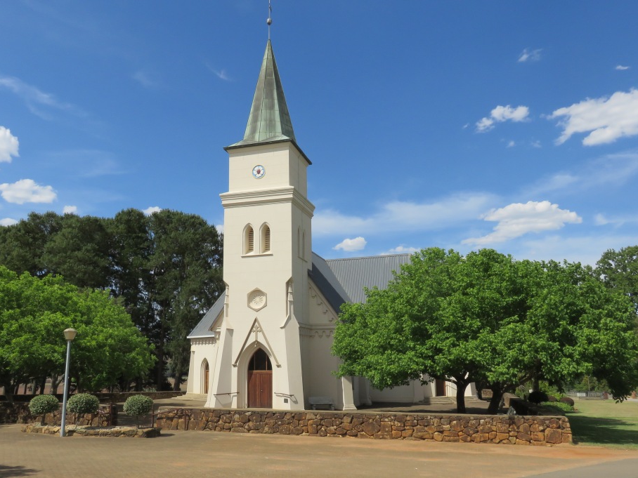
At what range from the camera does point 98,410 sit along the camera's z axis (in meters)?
21.1

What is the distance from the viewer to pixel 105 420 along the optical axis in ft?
68.9

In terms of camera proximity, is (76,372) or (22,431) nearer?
(22,431)

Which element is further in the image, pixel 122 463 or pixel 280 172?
pixel 280 172

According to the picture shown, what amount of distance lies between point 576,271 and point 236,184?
18.5m

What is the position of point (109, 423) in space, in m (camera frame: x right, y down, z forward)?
(-8.04, 7.08, 20.98)

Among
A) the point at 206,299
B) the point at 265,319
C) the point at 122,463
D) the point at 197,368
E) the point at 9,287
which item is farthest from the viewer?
the point at 206,299

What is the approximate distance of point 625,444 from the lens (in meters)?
19.1

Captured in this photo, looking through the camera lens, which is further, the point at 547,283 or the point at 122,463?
the point at 547,283

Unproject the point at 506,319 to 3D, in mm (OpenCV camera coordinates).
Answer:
(6849, 2931, 20197)

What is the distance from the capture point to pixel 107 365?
2682 centimetres

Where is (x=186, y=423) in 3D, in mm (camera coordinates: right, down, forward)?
(-5174, 7214, 21416)

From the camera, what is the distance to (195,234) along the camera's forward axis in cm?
5590

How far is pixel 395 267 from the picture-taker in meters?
40.8

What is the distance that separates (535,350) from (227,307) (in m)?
16.9

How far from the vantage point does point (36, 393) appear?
36370mm

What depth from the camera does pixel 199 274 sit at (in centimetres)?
5363

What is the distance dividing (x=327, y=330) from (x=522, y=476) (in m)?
20.4

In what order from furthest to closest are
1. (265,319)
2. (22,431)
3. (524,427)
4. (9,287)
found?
(265,319) → (9,287) → (22,431) → (524,427)

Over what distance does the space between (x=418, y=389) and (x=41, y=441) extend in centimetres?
2407

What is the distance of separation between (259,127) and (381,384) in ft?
57.6

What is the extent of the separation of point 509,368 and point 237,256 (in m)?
16.8

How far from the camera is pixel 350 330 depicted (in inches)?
1008
